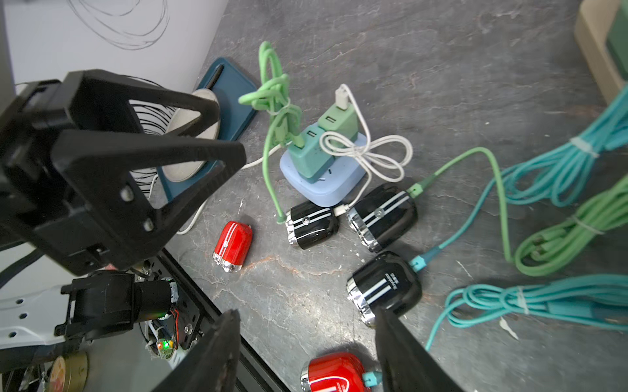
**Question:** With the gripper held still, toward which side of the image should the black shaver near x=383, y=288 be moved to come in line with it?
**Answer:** left

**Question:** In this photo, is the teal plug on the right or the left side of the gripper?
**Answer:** right

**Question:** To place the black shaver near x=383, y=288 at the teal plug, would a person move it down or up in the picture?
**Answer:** down

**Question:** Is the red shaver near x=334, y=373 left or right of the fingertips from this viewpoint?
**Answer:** right

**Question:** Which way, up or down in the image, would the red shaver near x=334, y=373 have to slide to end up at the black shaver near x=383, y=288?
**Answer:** up

